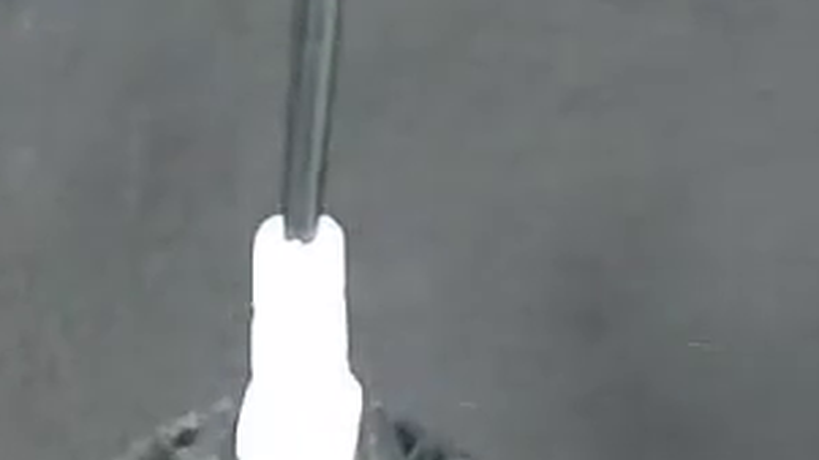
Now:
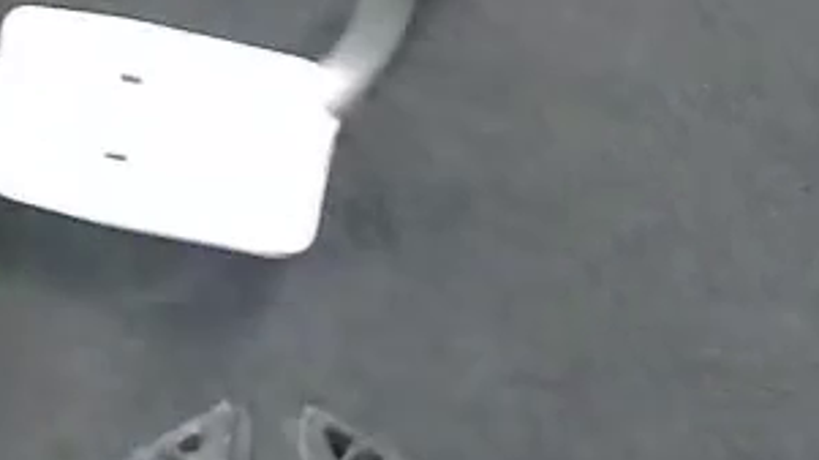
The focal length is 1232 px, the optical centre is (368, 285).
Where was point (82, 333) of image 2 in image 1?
out of view
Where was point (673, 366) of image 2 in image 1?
[426, 91]
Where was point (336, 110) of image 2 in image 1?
out of view
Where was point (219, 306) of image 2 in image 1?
out of view
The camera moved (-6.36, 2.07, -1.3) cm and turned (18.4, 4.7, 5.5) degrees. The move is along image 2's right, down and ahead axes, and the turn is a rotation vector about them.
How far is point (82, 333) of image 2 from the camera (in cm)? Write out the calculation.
In image 1: out of view, so can't triangulate
Depth: about 20.2 cm
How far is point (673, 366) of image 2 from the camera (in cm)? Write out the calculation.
In image 1: (426, 91)
Lens distortion: small
Without the rotation = (426, 91) rotated by (-18.4, -4.7, -5.5) degrees = (324, 490)
Disparity in x = 324 - 673 = -349 px
Pixels from centre = 324 - 368 = -44 px
Depth = (focal length * move right - pixels from centre * move ahead) / disparity = (1232 * (-6.36) - (-44) * (-1.3)) / (-349) = (-7835.52 - 57.2) / (-349) = -7892.72 / (-349) = 22.6 cm
